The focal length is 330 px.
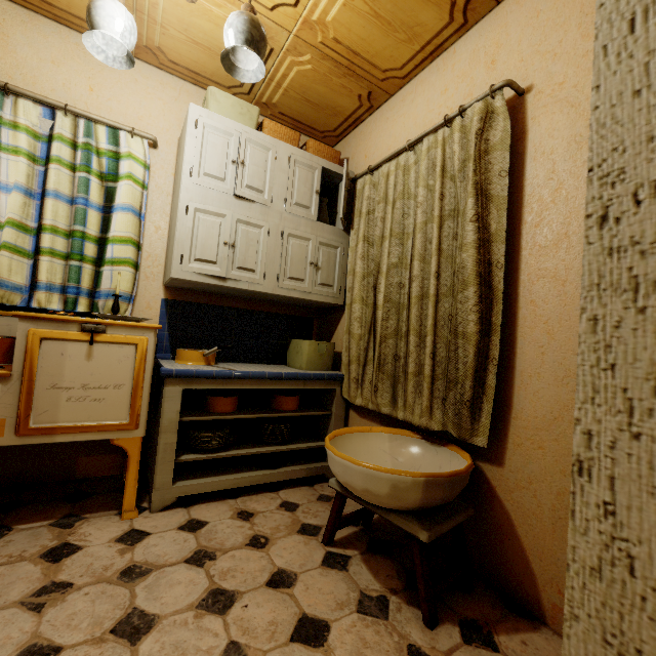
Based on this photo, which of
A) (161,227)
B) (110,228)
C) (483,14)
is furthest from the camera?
(161,227)

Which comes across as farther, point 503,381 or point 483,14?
point 483,14

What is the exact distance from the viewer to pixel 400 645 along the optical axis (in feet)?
3.79

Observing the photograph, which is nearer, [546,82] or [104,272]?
[546,82]

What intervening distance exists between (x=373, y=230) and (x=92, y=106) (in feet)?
6.78

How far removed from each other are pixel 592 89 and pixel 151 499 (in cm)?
240

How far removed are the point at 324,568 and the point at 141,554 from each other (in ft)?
2.76

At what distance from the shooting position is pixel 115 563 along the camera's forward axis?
1.43 meters

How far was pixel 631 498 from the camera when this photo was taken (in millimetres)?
514

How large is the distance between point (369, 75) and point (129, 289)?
2.23m

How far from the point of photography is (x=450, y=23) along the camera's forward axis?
1884mm

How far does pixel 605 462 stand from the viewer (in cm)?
55

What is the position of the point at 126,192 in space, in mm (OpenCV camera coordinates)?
(-1338, -903, 2180)

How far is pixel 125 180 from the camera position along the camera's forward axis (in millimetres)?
2174

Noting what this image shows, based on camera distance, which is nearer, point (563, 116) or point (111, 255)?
point (563, 116)

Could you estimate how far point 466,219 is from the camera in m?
1.60

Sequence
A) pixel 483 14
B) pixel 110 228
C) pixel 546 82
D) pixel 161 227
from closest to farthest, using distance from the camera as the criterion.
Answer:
pixel 546 82
pixel 483 14
pixel 110 228
pixel 161 227

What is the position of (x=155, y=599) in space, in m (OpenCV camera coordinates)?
(-0.66, 1.04, 1.26)

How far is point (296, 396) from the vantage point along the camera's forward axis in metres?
2.44

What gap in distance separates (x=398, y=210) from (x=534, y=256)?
893 millimetres

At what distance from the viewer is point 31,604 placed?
3.91ft

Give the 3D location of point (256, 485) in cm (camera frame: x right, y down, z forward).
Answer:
(-50, 110, 230)

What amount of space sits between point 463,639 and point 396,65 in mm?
3065
